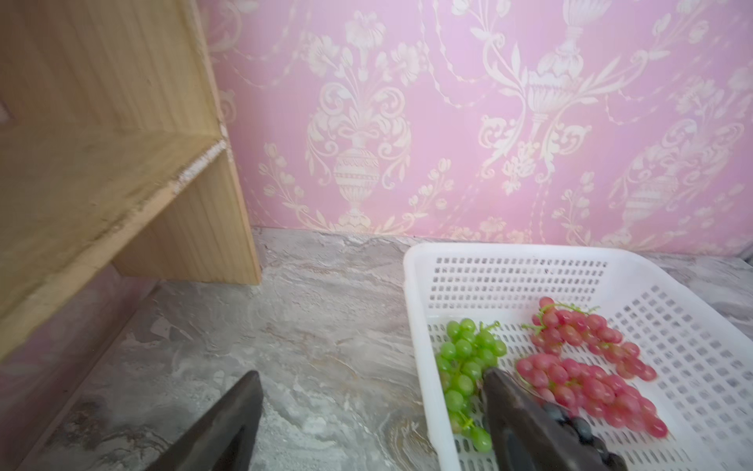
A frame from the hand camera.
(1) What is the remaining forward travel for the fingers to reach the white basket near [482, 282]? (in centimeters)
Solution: Roughly 23.5 cm.
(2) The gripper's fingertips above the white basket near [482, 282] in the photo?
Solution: No.
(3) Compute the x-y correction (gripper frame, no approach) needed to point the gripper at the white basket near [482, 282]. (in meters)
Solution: Move 0.151 m right and 0.136 m down.
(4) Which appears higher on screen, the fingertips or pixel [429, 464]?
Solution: In the picture, the fingertips appear higher than pixel [429, 464].
